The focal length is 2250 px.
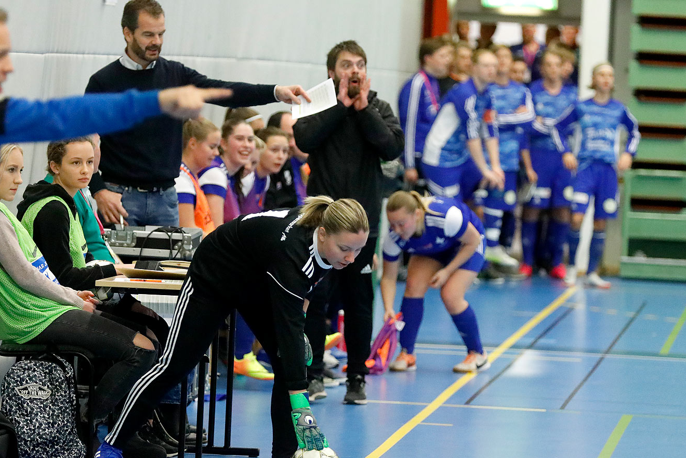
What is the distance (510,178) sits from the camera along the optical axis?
2516cm

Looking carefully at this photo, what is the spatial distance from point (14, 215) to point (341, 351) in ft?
19.2

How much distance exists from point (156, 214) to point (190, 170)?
5.31 feet

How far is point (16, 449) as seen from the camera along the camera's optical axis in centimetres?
997

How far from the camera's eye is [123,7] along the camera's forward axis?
47.7 ft

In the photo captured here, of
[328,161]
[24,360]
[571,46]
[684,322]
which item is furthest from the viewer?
[571,46]

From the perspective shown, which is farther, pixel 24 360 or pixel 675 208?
pixel 675 208

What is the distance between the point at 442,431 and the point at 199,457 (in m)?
2.07

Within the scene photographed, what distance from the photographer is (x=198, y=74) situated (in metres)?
12.3

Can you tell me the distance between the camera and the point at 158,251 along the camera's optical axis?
11.4 m

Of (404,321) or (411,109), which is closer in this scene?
(404,321)

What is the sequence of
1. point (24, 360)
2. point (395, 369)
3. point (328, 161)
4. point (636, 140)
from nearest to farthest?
point (24, 360), point (328, 161), point (395, 369), point (636, 140)

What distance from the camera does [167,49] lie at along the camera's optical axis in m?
15.9

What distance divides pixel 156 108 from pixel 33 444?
4553 mm

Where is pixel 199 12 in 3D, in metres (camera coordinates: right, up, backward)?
(-1.08, 1.62, -16.89)

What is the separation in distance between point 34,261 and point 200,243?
769 millimetres

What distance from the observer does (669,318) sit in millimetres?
20622

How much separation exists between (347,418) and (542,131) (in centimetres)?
1310

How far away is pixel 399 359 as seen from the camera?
1567cm

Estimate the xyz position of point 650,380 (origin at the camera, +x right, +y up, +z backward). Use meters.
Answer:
(2.08, -1.02, -15.22)

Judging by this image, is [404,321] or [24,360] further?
[404,321]

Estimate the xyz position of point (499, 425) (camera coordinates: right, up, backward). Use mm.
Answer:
(870, -1093, -12497)

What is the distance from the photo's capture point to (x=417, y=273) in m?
15.7
